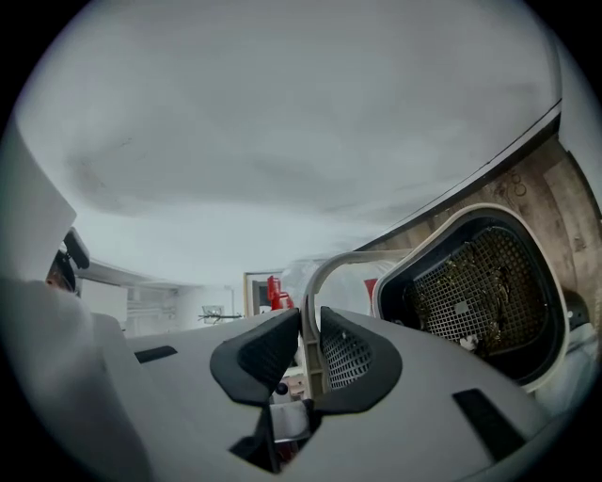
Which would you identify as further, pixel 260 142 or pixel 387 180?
pixel 387 180

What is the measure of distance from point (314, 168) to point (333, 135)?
0.061 m

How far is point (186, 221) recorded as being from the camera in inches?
12.60

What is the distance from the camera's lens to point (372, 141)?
0.506ft

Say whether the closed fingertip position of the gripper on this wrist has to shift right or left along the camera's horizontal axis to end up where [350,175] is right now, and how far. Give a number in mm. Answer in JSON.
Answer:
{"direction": "right", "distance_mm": 83}

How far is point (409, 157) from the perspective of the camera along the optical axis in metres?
0.172

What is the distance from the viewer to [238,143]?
0.149 meters

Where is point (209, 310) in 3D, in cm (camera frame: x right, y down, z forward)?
(-209.1, 159.7, 260.1)

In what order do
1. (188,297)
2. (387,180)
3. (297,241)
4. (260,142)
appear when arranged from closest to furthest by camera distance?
1. (260,142)
2. (387,180)
3. (297,241)
4. (188,297)

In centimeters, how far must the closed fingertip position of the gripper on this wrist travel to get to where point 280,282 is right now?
68.2

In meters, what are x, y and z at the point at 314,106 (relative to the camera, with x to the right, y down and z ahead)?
(0.010, -0.133, 0.115)

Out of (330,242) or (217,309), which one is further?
(217,309)

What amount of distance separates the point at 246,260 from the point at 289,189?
2.122 ft

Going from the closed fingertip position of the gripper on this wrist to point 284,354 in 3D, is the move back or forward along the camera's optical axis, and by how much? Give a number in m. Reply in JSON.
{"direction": "back", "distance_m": 0.024}

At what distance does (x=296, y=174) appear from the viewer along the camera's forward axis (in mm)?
213

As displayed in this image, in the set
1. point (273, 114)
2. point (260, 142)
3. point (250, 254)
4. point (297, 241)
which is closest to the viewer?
point (273, 114)

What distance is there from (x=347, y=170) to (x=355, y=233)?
0.312 meters

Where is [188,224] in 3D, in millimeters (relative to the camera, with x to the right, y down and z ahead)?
(-326, -37, 337)

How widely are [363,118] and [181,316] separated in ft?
13.375

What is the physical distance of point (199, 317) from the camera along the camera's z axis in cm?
247.9

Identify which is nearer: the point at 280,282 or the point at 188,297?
the point at 280,282

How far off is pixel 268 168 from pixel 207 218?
23.6 cm

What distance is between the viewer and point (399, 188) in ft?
0.815

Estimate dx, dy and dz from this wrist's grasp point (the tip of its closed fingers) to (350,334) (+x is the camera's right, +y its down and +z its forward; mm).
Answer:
(32, -1, -40)

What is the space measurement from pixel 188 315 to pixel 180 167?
3.775 meters

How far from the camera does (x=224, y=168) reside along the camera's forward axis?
18.2 centimetres

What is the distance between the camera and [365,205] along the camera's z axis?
313 mm
